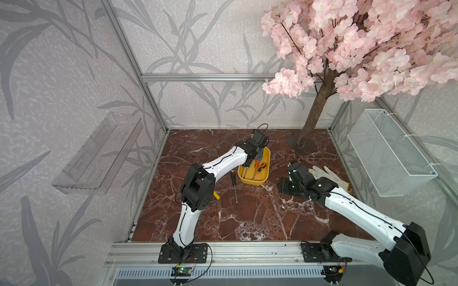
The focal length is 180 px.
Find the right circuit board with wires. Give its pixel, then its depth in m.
(334, 273), 0.726 m
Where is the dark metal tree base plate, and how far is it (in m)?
(311, 147), 1.126 m
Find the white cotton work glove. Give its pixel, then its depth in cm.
(316, 173), 99.8 cm
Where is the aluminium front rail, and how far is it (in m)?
(219, 253), 0.762 m
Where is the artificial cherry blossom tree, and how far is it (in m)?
(369, 51), 0.565 m
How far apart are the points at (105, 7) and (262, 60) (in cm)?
69.8
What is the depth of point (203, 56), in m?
0.895
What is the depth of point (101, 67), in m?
0.722
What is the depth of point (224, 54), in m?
0.892
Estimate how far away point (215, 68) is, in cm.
94.6
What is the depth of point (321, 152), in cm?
110.4
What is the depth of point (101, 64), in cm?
71.7
